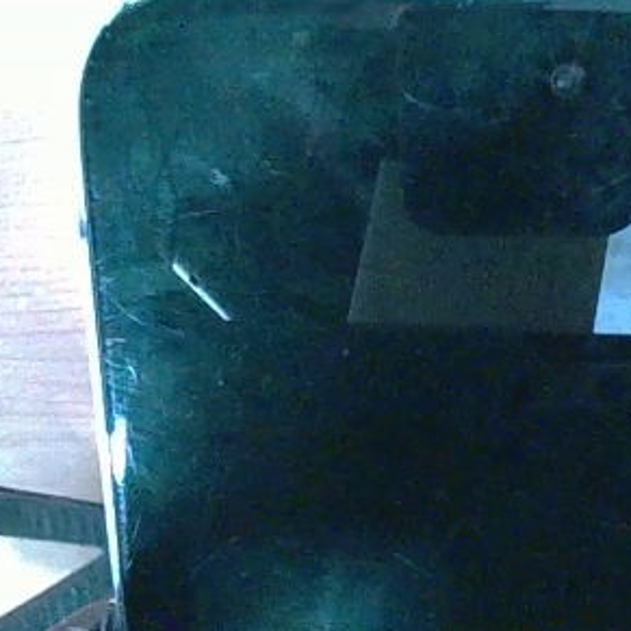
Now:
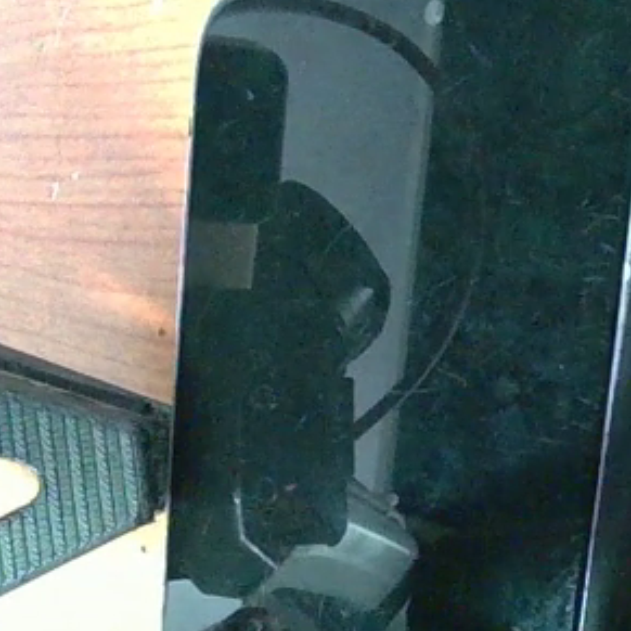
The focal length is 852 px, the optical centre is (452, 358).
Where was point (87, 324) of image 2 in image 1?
[55, 385]
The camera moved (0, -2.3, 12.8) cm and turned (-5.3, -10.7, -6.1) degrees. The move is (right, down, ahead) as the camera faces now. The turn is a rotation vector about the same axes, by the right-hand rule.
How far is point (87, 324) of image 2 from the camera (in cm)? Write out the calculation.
Same point in image 1: (55, 385)
Lens distortion: small
With the camera's turn undone = (55, 385) rotated by (5.3, 10.7, 6.1) degrees = (237, 275)
Shift in x = 237 - 87 = 150 px
Pixels from centre = 237 - 452 = -215 px
Depth = (focal length * move right - pixels from centre * move ahead) / shift = (852 * 0 - (-215) * 12.8) / 150 = (0 - (-2752)) / 150 = 2752 / 150 = 18.3 cm
